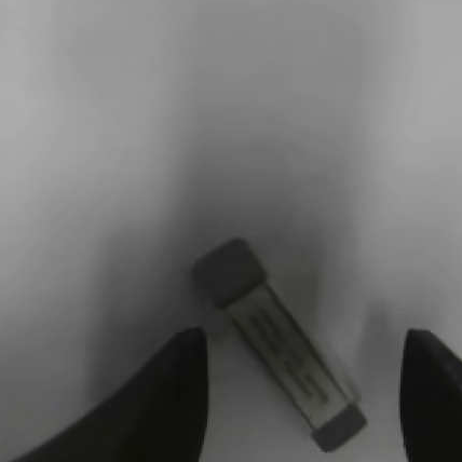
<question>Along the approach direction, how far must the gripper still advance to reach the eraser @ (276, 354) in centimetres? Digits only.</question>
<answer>2.0</answer>
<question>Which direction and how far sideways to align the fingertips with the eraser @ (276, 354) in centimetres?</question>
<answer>left by 0.7</answer>
